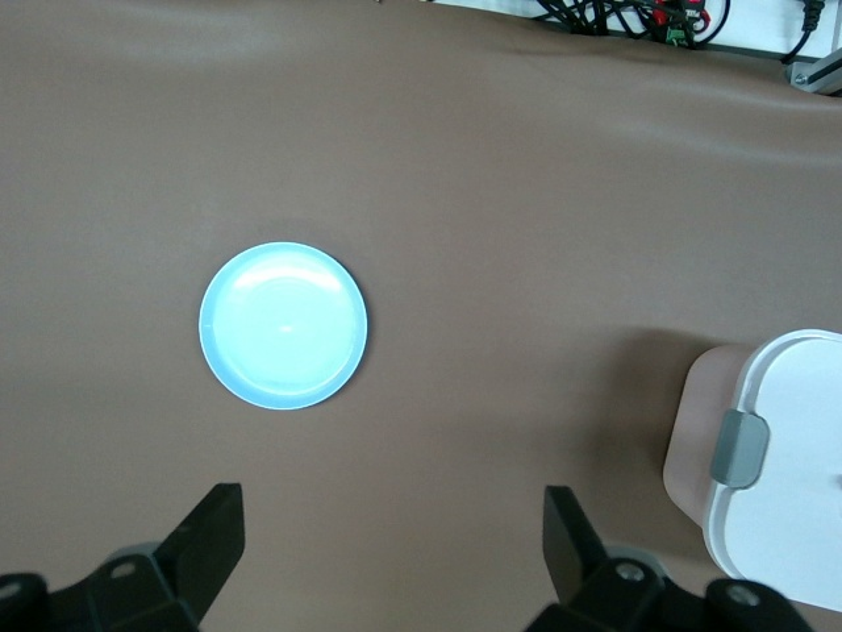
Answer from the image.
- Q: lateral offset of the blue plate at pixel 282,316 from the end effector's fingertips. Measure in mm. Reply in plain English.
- The left/right displacement of the blue plate at pixel 282,316 relative to the tool tip is 151 mm to the left.
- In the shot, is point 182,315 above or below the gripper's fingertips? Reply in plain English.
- Point 182,315 appears above the gripper's fingertips in the shot.
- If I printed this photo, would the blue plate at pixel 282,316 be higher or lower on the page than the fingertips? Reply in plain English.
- The blue plate at pixel 282,316 is higher in the photo.
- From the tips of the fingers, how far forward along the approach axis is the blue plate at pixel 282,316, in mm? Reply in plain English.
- In the pointing direction, the distance still to close between the jaws and the blue plate at pixel 282,316 is 413 mm.
